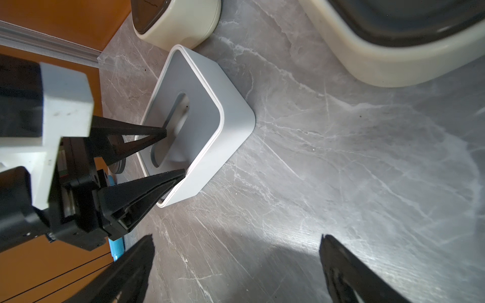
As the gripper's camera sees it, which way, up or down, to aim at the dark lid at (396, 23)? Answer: up
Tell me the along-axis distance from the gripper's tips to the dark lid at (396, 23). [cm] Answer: 3.3 cm
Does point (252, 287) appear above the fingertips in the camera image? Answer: no
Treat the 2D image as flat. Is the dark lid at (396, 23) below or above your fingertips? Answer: above
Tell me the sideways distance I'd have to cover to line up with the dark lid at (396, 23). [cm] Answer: 7.3 cm to the right
